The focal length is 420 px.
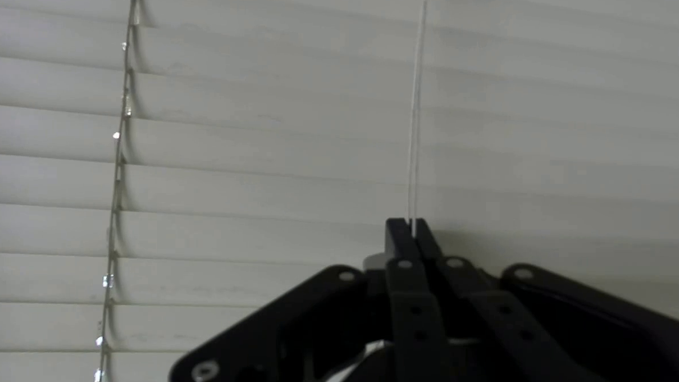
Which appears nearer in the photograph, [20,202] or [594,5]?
[20,202]

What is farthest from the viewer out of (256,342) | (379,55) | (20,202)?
(379,55)

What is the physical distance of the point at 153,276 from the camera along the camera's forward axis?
173 millimetres

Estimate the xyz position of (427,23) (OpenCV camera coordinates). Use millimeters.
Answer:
(42, -80, 202)

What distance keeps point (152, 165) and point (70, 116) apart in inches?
1.46

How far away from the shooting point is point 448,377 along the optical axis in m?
0.07

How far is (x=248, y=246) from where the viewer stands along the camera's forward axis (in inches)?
7.11

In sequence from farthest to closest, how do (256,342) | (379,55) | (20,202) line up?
1. (379,55)
2. (20,202)
3. (256,342)

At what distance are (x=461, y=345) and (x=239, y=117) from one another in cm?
13.0

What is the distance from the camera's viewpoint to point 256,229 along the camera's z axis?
181 mm

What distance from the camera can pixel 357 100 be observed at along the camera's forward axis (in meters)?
0.19

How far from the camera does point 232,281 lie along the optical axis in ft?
0.59

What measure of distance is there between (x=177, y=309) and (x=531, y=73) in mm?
200

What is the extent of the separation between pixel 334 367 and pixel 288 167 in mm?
93

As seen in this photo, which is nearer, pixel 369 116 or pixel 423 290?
pixel 423 290

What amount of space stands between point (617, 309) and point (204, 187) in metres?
0.15

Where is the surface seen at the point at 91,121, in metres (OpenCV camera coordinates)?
(-0.102, -0.028, 0.170)

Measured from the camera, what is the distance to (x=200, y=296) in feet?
0.58

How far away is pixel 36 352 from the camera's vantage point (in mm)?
164

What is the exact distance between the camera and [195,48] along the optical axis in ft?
0.59

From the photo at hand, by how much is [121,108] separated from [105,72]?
1.6cm

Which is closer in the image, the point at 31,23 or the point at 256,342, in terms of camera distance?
the point at 256,342

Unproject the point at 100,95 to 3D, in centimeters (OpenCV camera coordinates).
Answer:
(-9.8, -4.0, 17.1)
